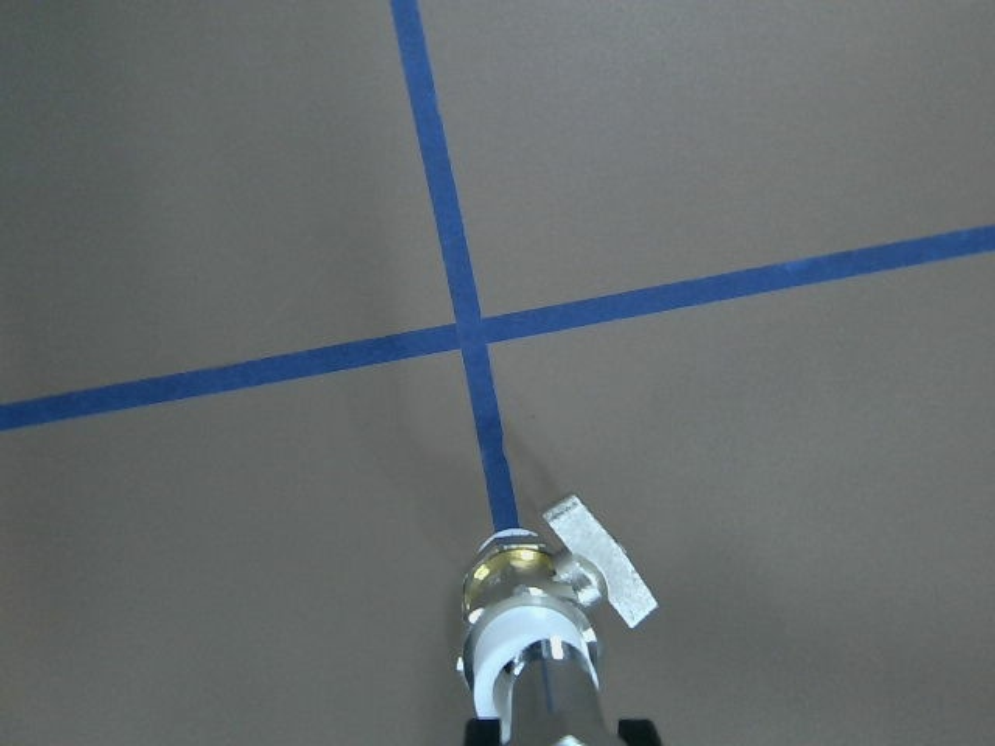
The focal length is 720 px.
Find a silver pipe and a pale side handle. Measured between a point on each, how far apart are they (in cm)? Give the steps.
Silver pipe: at (548, 706), depth ≈ 15.2 cm
Pale side handle: at (600, 563), depth ≈ 22.6 cm
Gap across the image ≈ 2.4 cm
Depth gap = 22.6 - 15.2 = 7.4 cm
Distance = √(gap across the image² + depth gap²) = √(2.4² + 7.4²) = 7.8 cm
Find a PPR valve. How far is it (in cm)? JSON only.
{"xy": [529, 588], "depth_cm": 20.7}
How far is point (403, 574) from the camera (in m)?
0.28
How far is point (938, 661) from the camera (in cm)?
28.5
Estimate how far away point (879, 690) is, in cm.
28.5
